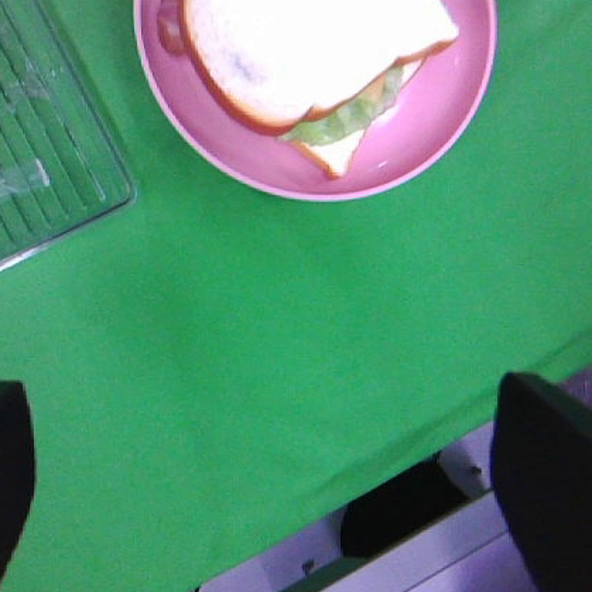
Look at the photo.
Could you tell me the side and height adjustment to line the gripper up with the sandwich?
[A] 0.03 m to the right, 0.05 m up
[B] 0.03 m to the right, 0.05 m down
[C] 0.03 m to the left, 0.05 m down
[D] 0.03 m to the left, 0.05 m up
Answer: [A] 0.03 m to the right, 0.05 m up
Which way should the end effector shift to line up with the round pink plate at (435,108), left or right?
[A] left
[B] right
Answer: [B] right
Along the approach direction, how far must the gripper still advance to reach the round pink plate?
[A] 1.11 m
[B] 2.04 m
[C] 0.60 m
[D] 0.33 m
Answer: [D] 0.33 m
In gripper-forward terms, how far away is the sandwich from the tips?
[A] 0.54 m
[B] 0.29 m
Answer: [B] 0.29 m
